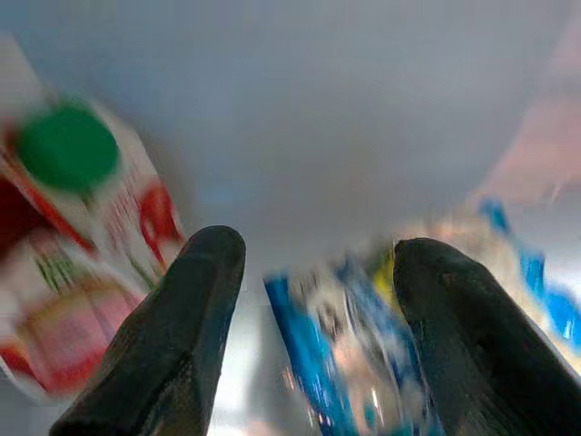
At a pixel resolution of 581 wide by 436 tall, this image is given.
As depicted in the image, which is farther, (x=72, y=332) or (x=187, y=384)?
(x=72, y=332)

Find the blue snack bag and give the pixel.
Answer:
(363, 354)

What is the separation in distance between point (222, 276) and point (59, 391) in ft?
0.298

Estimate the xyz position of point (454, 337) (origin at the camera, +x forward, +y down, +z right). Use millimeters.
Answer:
(68, 23, 30)

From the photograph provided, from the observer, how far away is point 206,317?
6.4 centimetres

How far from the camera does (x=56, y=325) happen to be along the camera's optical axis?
11.8 cm

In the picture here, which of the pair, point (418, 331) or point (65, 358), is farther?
point (65, 358)

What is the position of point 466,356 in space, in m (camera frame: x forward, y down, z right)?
(0.063, 0.025, 0.030)

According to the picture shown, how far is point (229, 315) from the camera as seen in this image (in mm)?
77

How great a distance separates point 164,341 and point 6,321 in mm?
85

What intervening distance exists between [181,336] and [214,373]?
0.050ft

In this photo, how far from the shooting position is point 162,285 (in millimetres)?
69

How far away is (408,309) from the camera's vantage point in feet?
0.303

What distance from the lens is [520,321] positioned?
0.062m

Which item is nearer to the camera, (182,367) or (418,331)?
(182,367)

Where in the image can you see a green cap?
(67, 150)

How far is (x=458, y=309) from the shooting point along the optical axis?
68 mm

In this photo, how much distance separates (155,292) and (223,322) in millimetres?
14

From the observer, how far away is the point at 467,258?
7.7cm
